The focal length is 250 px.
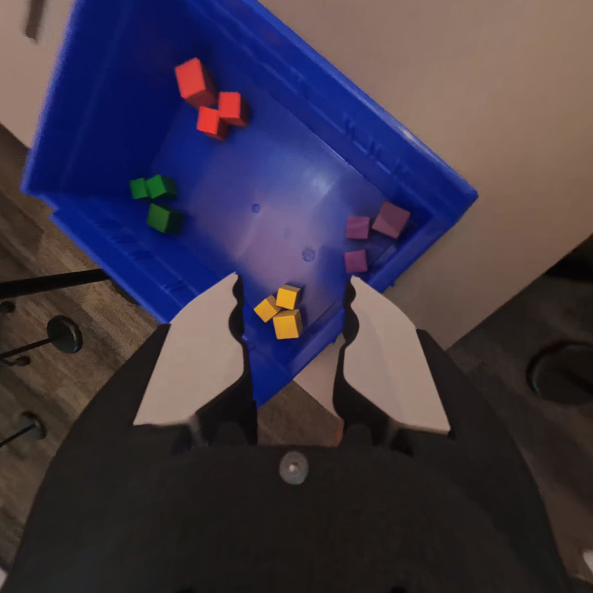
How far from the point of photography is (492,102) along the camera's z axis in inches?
7.94

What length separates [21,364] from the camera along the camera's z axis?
165.2cm

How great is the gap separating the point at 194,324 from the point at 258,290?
20.2 cm

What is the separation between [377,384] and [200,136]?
0.30 metres

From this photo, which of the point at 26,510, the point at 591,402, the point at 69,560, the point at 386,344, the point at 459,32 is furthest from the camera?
the point at 26,510

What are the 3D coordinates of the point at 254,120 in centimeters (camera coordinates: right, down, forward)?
(-4.2, -17.6, 24.9)

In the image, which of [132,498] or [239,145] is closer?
[132,498]

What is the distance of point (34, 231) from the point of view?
138.1cm

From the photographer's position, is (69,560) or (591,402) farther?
(591,402)

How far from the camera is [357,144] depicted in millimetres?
187

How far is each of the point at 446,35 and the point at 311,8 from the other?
116mm

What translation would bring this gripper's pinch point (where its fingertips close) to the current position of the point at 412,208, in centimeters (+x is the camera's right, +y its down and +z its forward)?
(9.6, -6.3, 6.2)

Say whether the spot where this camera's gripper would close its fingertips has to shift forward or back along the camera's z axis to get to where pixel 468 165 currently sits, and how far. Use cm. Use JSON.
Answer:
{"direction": "forward", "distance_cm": 7.2}

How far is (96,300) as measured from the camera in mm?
1396

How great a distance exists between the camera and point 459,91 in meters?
0.21

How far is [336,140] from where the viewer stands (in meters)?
0.21

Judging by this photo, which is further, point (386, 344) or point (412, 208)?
point (412, 208)

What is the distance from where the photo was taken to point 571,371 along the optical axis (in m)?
0.85

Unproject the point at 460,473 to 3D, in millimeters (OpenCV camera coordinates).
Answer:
(35, 37, 53)

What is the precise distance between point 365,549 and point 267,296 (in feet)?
0.84

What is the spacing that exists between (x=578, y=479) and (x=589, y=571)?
0.46 metres

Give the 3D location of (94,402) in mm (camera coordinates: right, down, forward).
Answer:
(-52, 27, 64)

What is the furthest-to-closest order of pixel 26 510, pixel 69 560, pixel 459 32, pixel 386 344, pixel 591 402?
pixel 26 510, pixel 591 402, pixel 459 32, pixel 386 344, pixel 69 560

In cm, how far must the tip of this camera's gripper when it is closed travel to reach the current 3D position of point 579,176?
24.9

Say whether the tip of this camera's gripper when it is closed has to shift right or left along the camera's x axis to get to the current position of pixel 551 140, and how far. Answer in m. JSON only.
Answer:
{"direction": "right", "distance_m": 0.204}

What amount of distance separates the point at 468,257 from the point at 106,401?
0.28 meters

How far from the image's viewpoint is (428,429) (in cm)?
6.1
